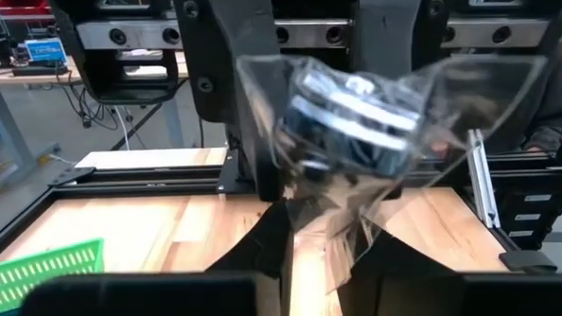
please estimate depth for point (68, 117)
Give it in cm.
~328.9 cm
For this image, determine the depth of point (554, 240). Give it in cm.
~148.6 cm
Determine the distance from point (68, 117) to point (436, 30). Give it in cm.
~397.4 cm
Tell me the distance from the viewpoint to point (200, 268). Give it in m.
~0.407 m
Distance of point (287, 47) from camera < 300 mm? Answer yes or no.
yes
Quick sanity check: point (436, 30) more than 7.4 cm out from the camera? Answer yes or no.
yes
